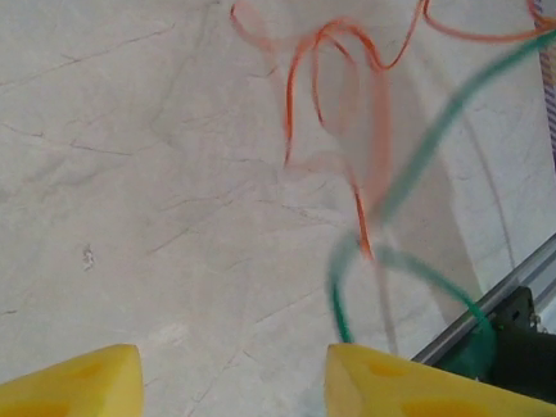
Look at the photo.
the point at (378, 152) distance from lens: 38.4 centimeters
distance from camera to the point at (49, 285): 21.3 centimeters
depth reading for the point at (295, 8): 32.3 centimeters
camera range gap the point at (182, 123) over the point at (10, 375): 6.0 centimeters
far object the point at (12, 152) vs the point at (525, 281): the point at (525, 281)
